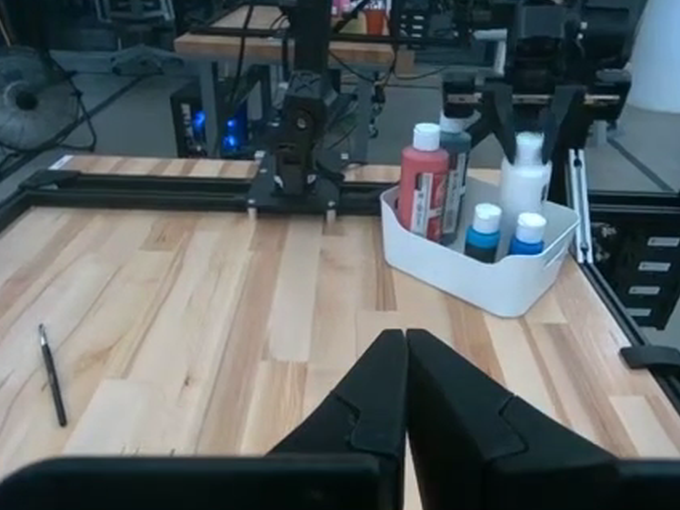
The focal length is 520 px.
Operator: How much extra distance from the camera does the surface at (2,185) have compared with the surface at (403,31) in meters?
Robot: That's about 0.75 m.
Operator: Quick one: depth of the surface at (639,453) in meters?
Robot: Depth: 0.39 m.
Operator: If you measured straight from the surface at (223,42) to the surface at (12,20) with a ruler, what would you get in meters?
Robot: About 3.02 m, straight-line.
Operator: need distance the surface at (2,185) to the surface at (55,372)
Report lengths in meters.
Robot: Best guess: 2.85 m.
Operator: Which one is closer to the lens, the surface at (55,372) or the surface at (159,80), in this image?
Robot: That would be the surface at (55,372).
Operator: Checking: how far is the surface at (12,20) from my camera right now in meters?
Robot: The camera is 3.92 m from the surface at (12,20).
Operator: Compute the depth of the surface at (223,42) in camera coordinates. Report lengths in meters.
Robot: Close to 1.87 m.
